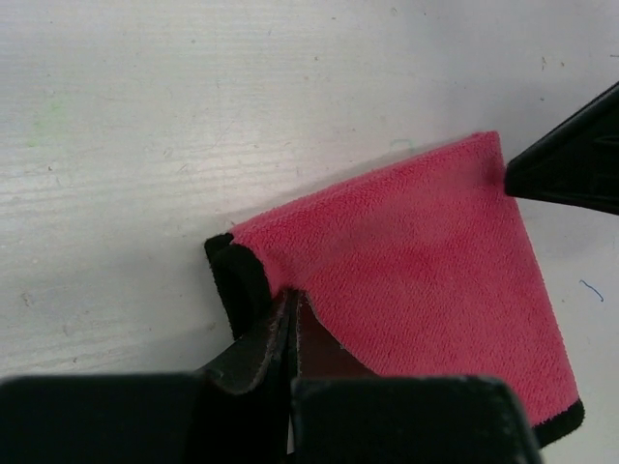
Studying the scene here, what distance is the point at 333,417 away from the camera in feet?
0.104

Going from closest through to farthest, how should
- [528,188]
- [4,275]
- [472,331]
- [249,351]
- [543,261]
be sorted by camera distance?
[249,351]
[4,275]
[528,188]
[472,331]
[543,261]

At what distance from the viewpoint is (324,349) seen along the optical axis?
8.8cm

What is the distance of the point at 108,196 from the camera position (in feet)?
0.435

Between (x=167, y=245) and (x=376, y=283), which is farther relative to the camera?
(x=376, y=283)

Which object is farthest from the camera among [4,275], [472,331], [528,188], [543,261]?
[543,261]

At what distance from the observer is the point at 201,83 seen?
144 mm

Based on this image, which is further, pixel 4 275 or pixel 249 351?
pixel 4 275

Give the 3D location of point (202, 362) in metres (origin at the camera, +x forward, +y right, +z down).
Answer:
(0.143, -0.043, 0.049)

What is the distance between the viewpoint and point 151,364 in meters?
0.136

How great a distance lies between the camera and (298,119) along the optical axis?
6.20 inches

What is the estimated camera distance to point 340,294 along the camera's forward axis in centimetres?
15.5

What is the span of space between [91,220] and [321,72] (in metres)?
0.108

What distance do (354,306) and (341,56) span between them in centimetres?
10.9

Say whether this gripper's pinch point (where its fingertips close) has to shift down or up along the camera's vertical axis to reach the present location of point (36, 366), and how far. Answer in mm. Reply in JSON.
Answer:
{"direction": "down", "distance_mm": 19}

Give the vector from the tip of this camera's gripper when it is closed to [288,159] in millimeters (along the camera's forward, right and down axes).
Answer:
(8, -3, -56)

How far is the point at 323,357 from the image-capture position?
8.3 cm

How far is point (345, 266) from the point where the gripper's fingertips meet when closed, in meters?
0.025

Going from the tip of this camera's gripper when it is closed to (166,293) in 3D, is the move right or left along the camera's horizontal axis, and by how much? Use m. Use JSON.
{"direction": "left", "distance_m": 0.047}

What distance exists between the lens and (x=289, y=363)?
0.267 feet

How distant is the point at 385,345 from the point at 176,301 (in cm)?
8.7

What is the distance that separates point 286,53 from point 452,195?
0.315 ft

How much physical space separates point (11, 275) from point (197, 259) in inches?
2.32

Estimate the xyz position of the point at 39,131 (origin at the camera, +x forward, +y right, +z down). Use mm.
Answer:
(125, -93, -35)

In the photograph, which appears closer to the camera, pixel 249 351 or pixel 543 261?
pixel 249 351

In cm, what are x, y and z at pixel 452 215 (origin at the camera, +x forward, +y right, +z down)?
(17.4, 6.3, -0.9)

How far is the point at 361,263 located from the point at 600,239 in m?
0.165
